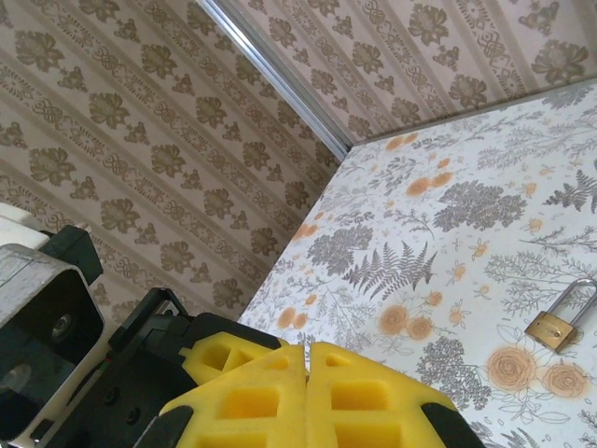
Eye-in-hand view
Question: Tell me the distance from the camera to the surface at [431, 190].
a: 28.0 cm
b: 56.1 cm
Answer: b

Question: Tell me if the brass padlock near [558, 320] is beyond 19 cm from the camera.
a: No
b: Yes
Answer: b

Question: For this image, is the surface at [103, 296] less than 40 cm away from the camera?
a: Yes
b: No
Answer: b

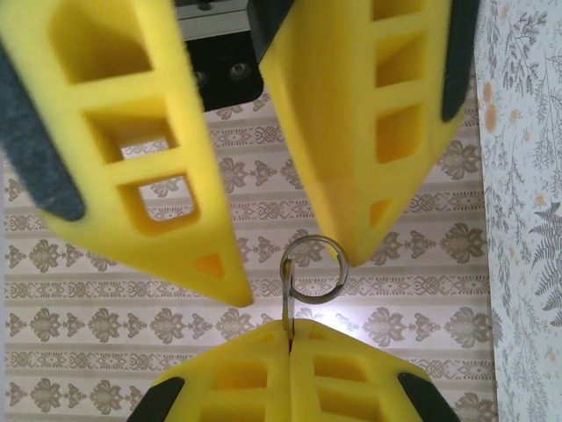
Question: Tell me the distance from the camera to the surface at [61, 389].
a: 36.0 cm
b: 68.8 cm
Answer: b

Question: Tell me if the surface at [464, 122] is beyond 35 cm from the camera.
a: No
b: Yes
Answer: b

Question: For this image, is the surface at [35, 162] less than 3 cm away from the camera?
a: No
b: Yes
Answer: a

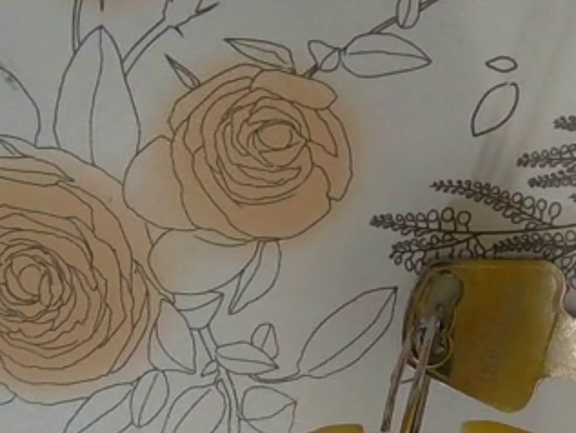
Question: Tell me the distance from the camera to the surface at [97, 166].
a: 5.6 cm
b: 11.0 cm
c: 21.4 cm
d: 41.7 cm
Answer: b

Question: Tell me if the key near [507, 332] is beyond 6.1 cm from the camera.
a: Yes
b: No
Answer: a

Question: For this image, is the surface at [353, 430] less than 20 cm away from the camera?
a: No
b: Yes
Answer: b

